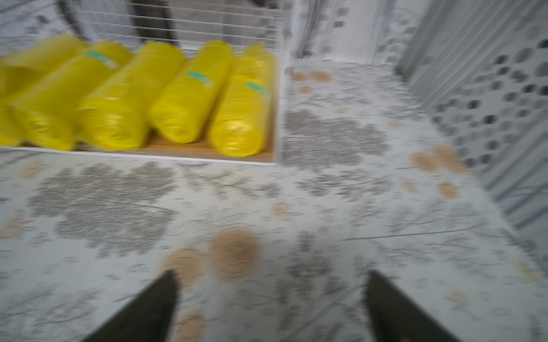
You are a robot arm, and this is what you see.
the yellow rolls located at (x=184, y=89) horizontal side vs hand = left
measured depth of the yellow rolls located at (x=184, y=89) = 7.2 in
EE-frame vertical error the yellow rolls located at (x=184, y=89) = up 2.8 in
